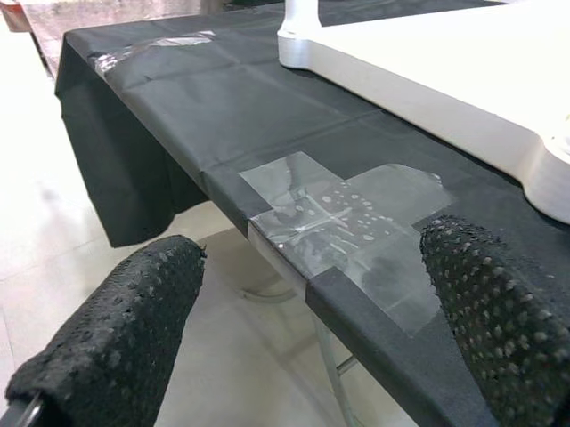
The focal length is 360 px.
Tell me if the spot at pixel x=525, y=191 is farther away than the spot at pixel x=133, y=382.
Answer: yep
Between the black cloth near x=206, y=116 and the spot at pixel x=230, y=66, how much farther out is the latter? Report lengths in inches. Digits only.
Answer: 4.3
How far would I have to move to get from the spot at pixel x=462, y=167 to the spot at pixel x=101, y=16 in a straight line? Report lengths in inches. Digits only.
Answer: 41.9
